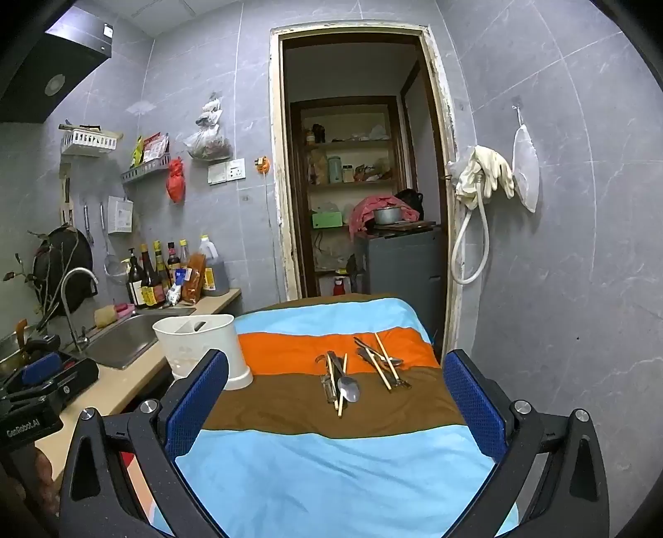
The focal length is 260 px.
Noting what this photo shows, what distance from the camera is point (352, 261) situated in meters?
1.974

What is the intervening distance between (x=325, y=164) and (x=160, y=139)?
60.22 inches

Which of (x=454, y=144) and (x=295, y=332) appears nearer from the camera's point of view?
(x=295, y=332)

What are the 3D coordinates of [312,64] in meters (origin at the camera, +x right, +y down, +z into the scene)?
(-0.188, -1.963, 1.706)

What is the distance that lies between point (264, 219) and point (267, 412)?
0.796 meters

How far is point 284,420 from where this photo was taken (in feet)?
1.088

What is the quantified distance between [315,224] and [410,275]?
103.3 cm

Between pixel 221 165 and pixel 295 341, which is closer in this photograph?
pixel 295 341

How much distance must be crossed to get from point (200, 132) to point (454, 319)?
1380 millimetres

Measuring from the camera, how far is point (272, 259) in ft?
3.371

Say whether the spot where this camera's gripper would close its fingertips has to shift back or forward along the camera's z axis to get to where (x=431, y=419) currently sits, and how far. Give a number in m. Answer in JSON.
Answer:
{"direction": "forward", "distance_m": 0.172}

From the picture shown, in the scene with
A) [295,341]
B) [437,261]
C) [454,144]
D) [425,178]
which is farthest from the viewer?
[425,178]

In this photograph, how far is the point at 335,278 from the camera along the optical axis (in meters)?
2.151

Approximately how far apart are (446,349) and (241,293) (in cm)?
101.7

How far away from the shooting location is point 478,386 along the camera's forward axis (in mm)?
77

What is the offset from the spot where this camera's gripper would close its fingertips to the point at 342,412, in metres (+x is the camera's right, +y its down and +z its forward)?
(0.012, 0.162, 0.213)

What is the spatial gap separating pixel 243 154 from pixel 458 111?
36.90 inches

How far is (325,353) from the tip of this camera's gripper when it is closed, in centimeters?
41.2

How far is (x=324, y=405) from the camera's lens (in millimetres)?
360

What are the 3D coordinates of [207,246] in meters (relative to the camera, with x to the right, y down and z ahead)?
(-0.508, -0.130, 0.941)

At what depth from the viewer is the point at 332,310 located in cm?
70.6

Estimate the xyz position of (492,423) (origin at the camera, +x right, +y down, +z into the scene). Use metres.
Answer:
(0.052, 0.047, 0.061)

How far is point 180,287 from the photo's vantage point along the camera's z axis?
91.6cm

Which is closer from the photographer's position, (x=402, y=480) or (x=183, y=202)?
(x=402, y=480)

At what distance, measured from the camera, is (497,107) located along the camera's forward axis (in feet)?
2.037

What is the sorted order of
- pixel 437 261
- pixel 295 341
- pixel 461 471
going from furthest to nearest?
pixel 437 261 > pixel 295 341 > pixel 461 471

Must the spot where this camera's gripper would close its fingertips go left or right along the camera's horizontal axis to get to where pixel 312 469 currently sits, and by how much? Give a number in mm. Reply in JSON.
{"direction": "left", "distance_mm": 26}
